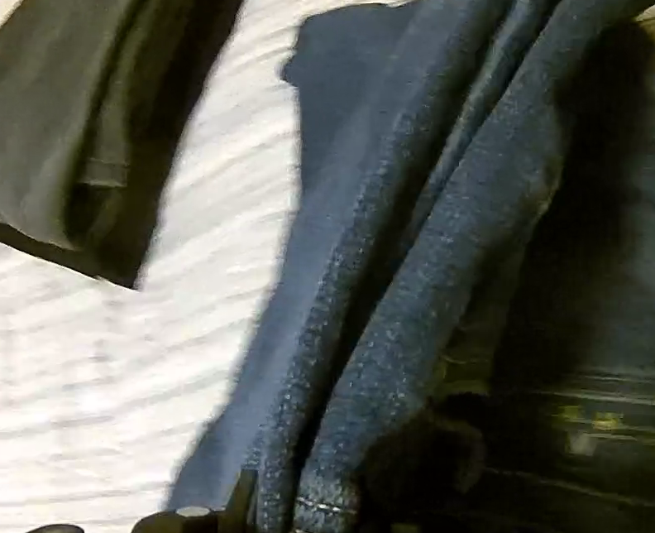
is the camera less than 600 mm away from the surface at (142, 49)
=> Yes.
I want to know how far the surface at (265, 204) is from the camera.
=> 355 mm.
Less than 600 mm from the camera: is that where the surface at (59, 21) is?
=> Yes.
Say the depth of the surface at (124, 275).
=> 397 mm.
